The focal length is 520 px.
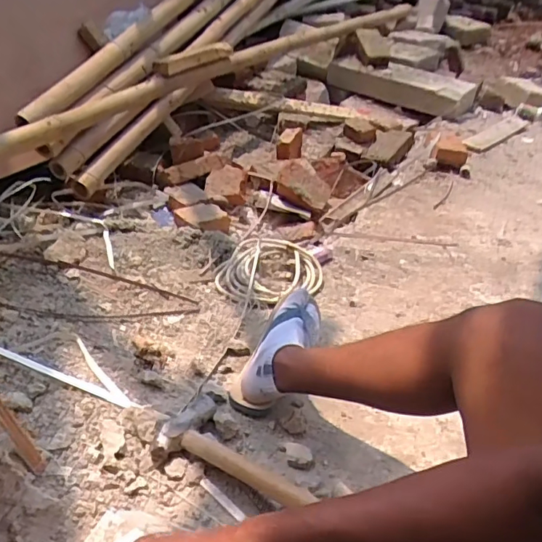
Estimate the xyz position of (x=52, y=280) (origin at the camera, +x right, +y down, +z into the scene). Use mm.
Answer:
(-456, 19, 1083)

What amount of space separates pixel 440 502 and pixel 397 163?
1.475m

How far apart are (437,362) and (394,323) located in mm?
487

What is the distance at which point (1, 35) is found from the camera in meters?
1.423

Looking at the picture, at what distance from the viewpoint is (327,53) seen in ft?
7.656

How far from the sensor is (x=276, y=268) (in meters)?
1.208

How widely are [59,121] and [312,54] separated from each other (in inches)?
55.17

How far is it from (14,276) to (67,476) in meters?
0.511

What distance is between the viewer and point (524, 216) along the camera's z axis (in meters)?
1.463

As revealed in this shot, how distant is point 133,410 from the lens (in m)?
0.801

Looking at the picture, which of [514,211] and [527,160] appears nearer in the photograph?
[514,211]

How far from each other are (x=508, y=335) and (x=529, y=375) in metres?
0.048

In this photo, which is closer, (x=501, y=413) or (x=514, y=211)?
(x=501, y=413)

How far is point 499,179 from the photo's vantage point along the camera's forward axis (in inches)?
65.72

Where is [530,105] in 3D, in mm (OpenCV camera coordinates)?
(1223, -781, 2449)

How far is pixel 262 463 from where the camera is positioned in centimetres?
77.9

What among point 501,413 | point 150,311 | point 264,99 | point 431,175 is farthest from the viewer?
point 264,99

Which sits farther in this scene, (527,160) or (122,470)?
(527,160)

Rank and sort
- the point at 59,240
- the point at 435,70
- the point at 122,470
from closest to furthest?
1. the point at 122,470
2. the point at 59,240
3. the point at 435,70

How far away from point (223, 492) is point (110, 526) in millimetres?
155

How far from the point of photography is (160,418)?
798mm

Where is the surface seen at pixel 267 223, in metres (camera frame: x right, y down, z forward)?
(-0.011, -0.133, 1.444)

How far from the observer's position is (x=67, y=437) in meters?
0.781
